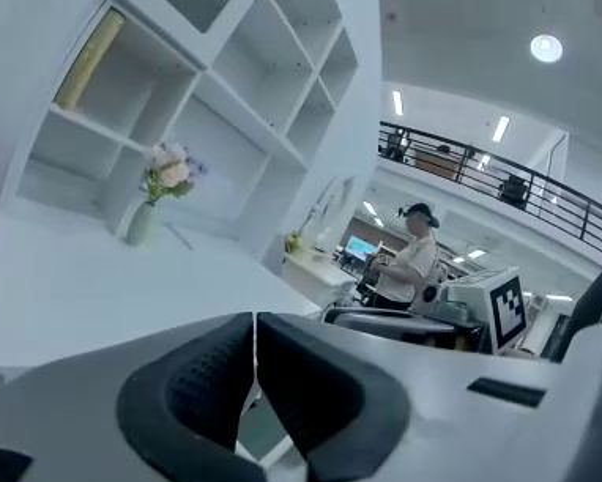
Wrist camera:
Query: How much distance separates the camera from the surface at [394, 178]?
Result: 4.85 m.
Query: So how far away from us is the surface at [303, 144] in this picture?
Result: 1.14 m.
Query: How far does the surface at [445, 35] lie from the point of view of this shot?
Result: 3.29 m.
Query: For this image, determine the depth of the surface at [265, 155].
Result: 1.20 m.
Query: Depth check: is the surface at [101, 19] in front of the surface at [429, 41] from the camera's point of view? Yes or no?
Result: Yes.
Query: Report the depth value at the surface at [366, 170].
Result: 2.64 m.
